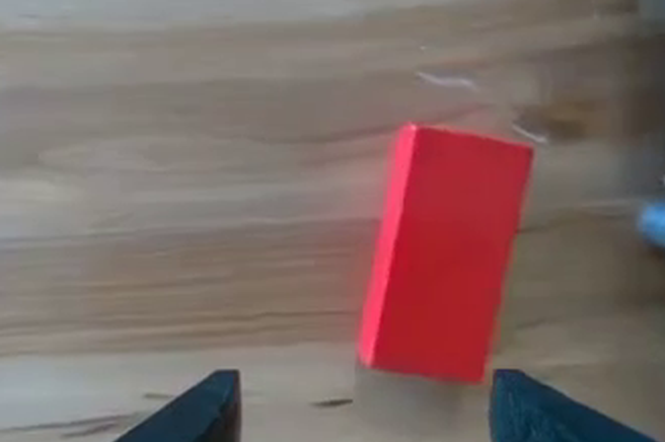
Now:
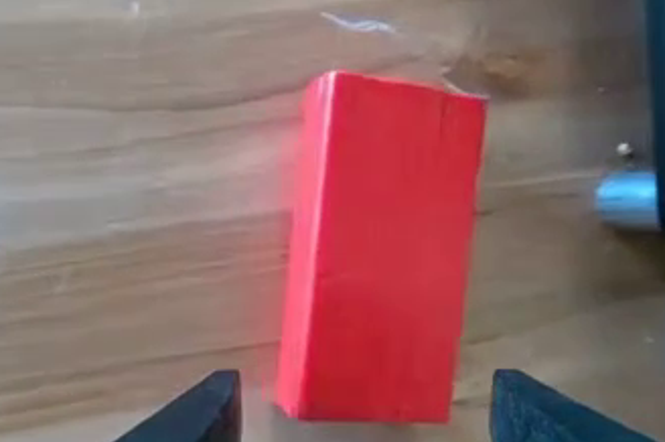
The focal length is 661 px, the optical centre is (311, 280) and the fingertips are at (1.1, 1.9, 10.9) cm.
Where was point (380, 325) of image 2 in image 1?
[434, 310]
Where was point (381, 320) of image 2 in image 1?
[435, 307]
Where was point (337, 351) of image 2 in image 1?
[400, 326]
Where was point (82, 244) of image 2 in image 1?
[237, 231]
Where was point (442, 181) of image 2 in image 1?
[491, 208]
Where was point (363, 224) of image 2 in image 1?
[427, 235]
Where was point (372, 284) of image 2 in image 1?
[430, 281]
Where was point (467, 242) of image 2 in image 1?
[507, 254]
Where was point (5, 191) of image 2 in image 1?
[191, 193]
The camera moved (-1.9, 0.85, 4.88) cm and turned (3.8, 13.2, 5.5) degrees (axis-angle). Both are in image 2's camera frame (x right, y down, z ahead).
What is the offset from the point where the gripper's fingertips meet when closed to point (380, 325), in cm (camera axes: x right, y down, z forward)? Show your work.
In image 1: (434, 310)
Lens distortion: small
Corrected for the turn = (434, 310) rotated by (-3.8, -13.2, -5.5) degrees = (285, 349)
Shift in x = 285 - 380 = -95 px
Pixels from centre = 285 - 311 = -26 px
Depth = (focal length * move right - pixels from centre * move ahead) / shift = (661 * (-1.9) - (-26) * 4.88) / (-95) = (-1255.9 - (-126.88)) / (-95) = -1129.02 / (-95) = 11.9 cm
Right of the camera = (x - centre x) * depth / focal length = (380 - 311) * 11.9 / 661 = 1.2 cm
Down from the camera = (y - centre y) * depth / focal length = (325 - 280) * 11.9 / 661 = 0.8 cm
Offset = (right, down, depth) - fingertips = (1.2, 0.8, 11.9) - (1.1, 1.9, 10.9) = (0.1, -1.1, 1.0) cm
Between the fingers? maybe
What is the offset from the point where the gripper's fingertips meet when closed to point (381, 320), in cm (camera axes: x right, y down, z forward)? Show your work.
In image 1: (435, 307)
Lens distortion: small
Corrected for the turn = (435, 307) rotated by (-3.8, -13.2, -5.5) degrees = (286, 346)
Shift in x = 286 - 381 = -95 px
Pixels from centre = 286 - 311 = -25 px
Depth = (focal length * move right - pixels from centre * move ahead) / shift = (661 * (-1.9) - (-25) * 4.88) / (-95) = (-1255.9 - (-122)) / (-95) = -1133.9 / (-95) = 11.9 cm
Right of the camera = (x - centre x) * depth / focal length = (381 - 311) * 11.9 / 661 = 1.3 cm
Down from the camera = (y - centre y) * depth / focal length = (320 - 280) * 11.9 / 661 = 0.7 cm
Offset = (right, down, depth) - fingertips = (1.3, 0.7, 11.9) - (1.1, 1.9, 10.9) = (0.2, -1.2, 1.0) cm
Between the fingers? maybe
